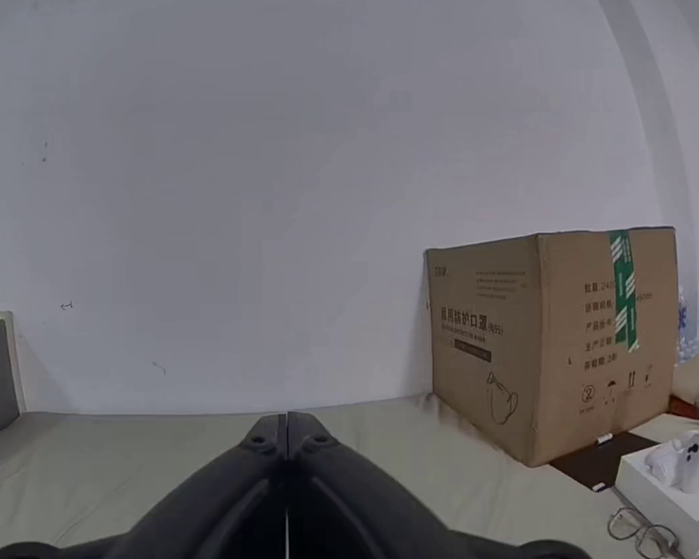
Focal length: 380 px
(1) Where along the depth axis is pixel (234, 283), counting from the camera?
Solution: 46.1 in.
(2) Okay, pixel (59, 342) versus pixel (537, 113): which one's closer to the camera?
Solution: Pixel (59, 342).
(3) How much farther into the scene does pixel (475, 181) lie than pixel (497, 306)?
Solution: 17.6 in.
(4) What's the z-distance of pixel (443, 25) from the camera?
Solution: 51.4 in.
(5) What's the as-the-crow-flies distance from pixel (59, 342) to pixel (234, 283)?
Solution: 26.9 in.
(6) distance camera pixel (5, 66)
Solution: 37.2 in.
